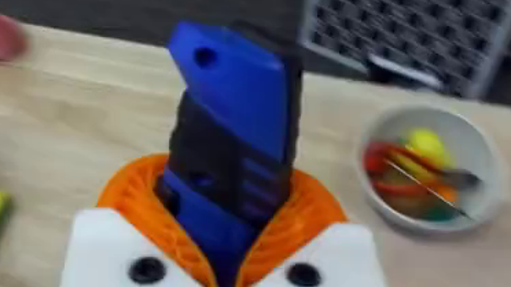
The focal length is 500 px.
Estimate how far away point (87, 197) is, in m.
0.674
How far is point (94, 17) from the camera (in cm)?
218.6
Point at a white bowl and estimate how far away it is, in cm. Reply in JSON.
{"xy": [469, 143], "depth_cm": 57.6}
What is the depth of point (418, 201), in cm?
56.8
